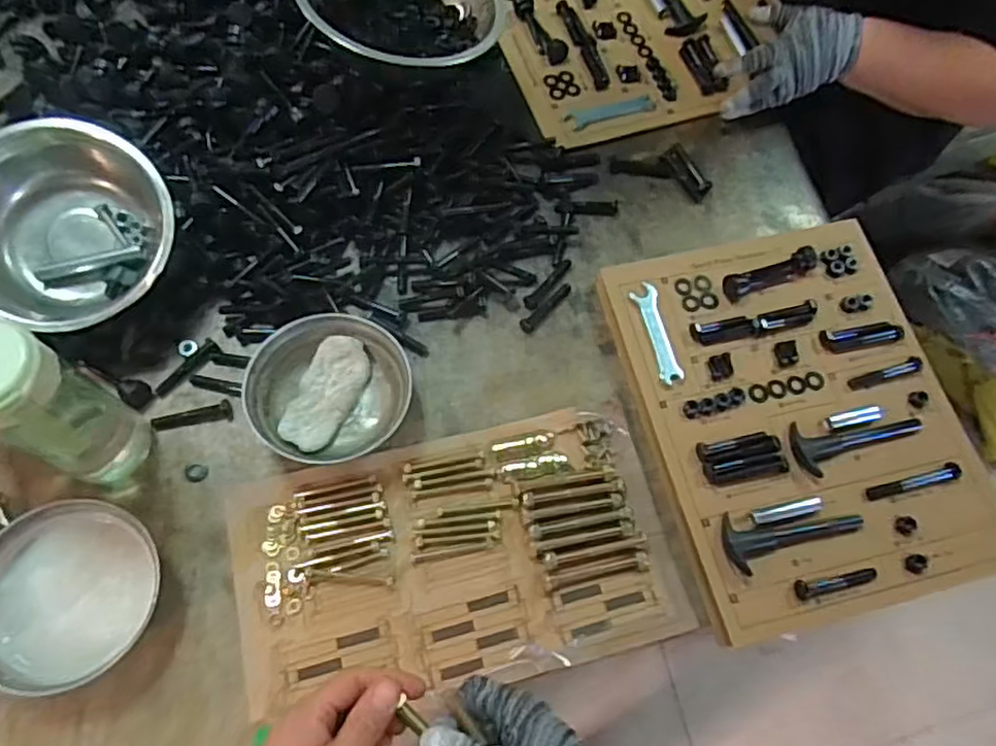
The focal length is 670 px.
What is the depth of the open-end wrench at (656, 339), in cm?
68.1
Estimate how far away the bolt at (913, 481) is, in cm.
63.0
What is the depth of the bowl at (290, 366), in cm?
63.0
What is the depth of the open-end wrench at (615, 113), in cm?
82.1
